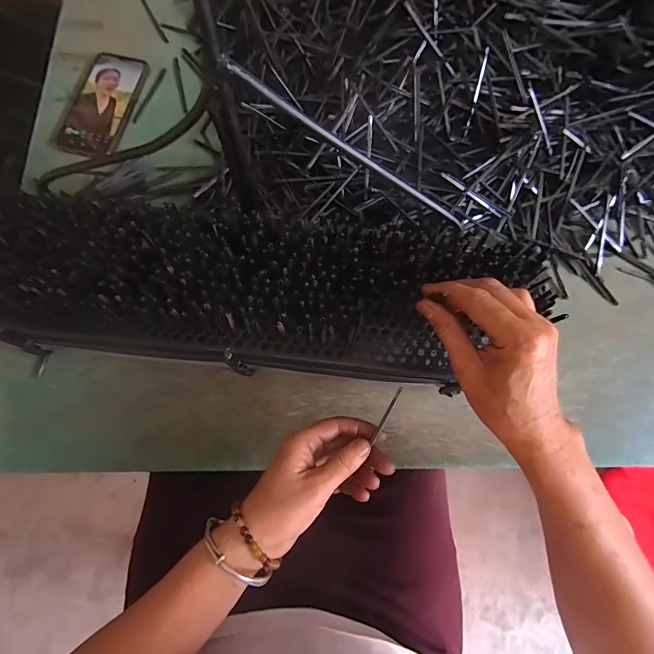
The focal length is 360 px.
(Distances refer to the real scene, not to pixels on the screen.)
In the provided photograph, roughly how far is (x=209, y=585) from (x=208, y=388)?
0.19 m

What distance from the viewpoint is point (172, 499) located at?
0.47 meters

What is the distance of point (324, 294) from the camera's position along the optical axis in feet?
1.00

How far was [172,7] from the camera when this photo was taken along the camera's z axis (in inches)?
21.74

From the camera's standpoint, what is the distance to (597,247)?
435 mm

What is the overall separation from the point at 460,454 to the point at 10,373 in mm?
505

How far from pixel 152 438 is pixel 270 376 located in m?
0.14

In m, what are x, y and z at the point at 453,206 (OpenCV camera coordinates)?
(0.149, -0.141, 0.423)

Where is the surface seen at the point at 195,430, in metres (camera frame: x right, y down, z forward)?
(-0.142, 0.112, 0.389)

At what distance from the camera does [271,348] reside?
13.00 inches

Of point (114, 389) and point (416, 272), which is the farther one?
point (114, 389)

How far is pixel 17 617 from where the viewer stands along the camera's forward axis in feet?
2.84

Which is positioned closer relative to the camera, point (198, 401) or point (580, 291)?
point (198, 401)

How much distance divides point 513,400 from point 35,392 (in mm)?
477

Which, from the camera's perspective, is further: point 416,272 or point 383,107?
point 383,107

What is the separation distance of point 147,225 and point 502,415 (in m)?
0.33

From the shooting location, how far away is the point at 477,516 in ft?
3.01

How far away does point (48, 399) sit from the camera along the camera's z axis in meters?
0.40

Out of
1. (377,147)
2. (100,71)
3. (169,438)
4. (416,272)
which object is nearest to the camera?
(416,272)

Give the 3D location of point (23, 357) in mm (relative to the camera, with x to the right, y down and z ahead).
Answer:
(-341, 34, 404)

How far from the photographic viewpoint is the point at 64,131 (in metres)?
0.48

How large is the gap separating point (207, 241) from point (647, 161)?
0.52 m

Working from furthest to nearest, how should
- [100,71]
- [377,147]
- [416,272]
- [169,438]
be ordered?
1. [100,71]
2. [377,147]
3. [169,438]
4. [416,272]
